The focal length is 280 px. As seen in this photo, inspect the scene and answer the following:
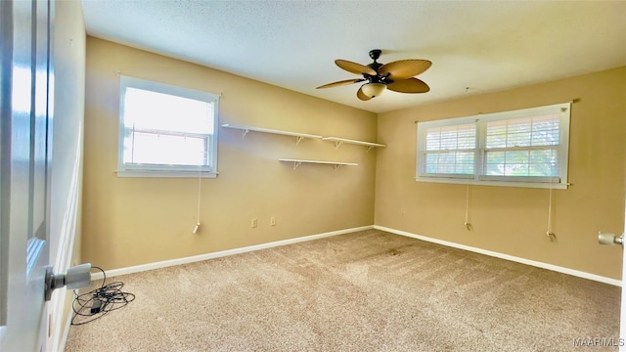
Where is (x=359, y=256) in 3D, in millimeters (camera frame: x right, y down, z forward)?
(633, 1099, 3750)

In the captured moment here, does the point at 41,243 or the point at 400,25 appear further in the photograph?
the point at 400,25

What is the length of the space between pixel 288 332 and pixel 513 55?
3.38 metres

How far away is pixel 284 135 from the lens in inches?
165

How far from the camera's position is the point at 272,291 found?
103 inches

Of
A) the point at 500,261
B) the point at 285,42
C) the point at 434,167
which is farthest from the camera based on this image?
the point at 434,167

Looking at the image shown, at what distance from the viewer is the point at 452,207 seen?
4449mm

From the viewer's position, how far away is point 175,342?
1861 mm

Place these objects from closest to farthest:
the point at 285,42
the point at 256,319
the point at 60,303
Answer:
the point at 60,303, the point at 256,319, the point at 285,42

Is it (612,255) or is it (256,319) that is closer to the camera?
(256,319)

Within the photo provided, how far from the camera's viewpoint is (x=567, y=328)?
2.14 metres

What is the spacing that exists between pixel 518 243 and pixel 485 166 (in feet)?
3.77

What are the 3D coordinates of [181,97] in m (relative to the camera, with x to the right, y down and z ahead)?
(-1.55, -0.93, 3.24)

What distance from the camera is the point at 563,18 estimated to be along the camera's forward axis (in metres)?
2.18

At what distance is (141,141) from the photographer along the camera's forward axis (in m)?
3.00

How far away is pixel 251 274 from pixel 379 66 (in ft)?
8.23

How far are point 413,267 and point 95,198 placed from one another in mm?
3590

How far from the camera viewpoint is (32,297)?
0.52 m

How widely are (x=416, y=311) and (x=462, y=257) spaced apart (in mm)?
1924

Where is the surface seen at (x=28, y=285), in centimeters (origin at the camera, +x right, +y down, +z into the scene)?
(-49, 19, 48)

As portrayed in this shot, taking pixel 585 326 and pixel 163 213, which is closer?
pixel 585 326

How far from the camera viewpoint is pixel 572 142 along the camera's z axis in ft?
11.1

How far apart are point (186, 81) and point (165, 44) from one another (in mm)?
489
